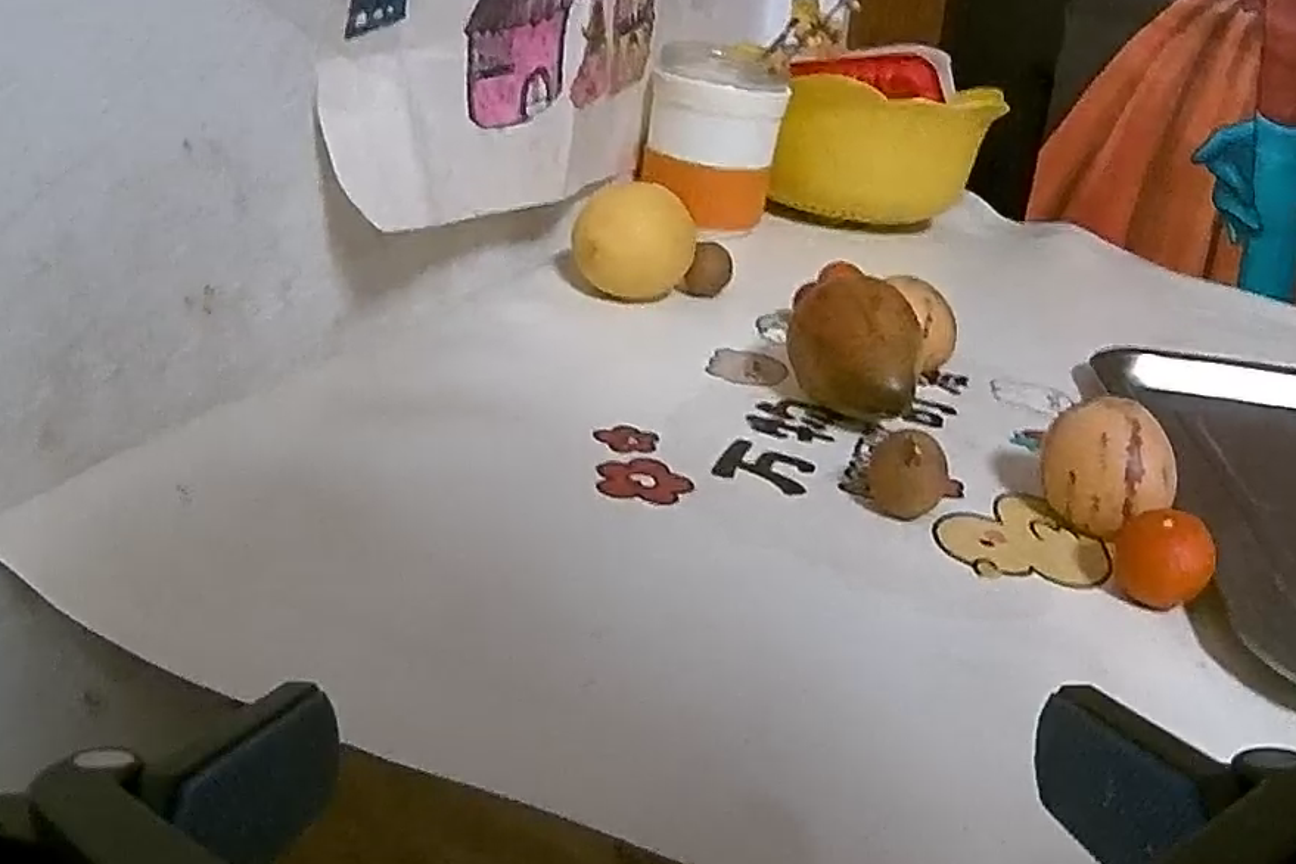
If y increases upward from the bottom of the image, is the y of the yellow ball-shaped fruit at 631,241 minus the y of the small brown kiwi-like fruit at 910,479 positive or negative?
positive
Shifting the small brown kiwi-like fruit at 910,479 which way, left or right in the camera view, would widen the horizontal gap between it and the yellow ball-shaped fruit at 631,241?
right
In the camera image, the large brown fruit at 852,341 is present on which side of the yellow ball-shaped fruit at 631,241: right or left?
right
